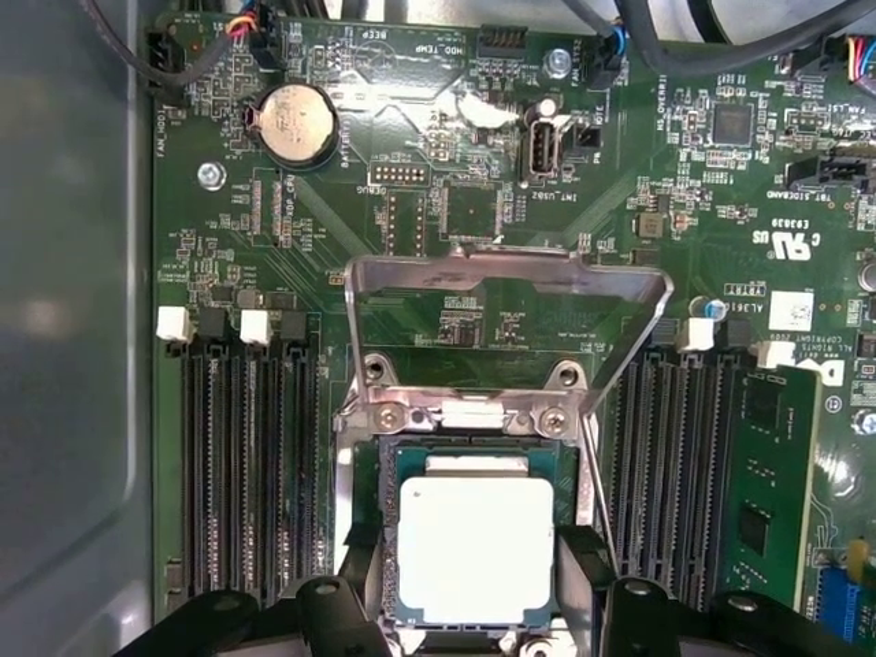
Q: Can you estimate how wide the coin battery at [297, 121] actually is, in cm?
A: My estimate is 2.2 cm.
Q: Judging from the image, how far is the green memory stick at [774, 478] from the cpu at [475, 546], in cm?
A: Just about 8.1 cm.
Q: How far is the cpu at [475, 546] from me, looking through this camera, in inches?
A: It's roughly 5.9 in from the lens.
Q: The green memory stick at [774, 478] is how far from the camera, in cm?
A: Its depth is about 14.1 cm.
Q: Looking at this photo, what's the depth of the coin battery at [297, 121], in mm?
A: Approximately 145 mm.
